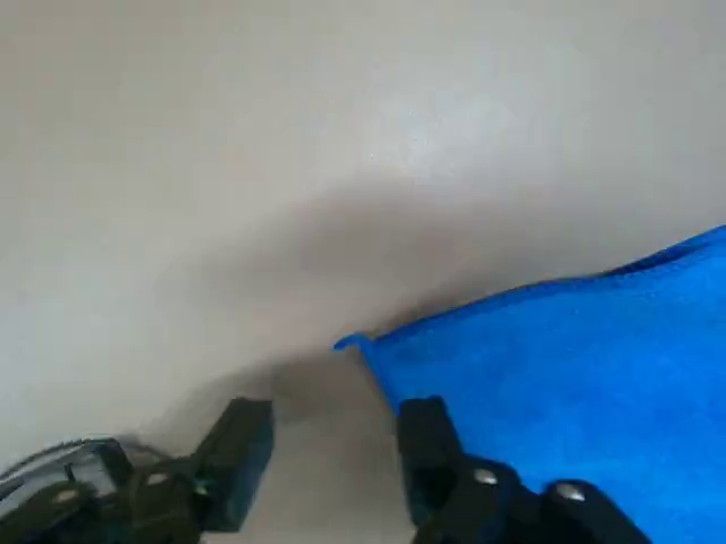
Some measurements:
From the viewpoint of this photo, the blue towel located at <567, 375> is 203 millimeters away.
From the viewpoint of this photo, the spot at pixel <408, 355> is 210 millimeters away.
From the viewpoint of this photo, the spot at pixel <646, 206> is 190 millimeters away.
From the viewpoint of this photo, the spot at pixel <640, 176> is 188 millimeters away.
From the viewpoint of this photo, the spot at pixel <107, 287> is 224 millimeters away.
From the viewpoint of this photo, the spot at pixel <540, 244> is 198 millimeters away.
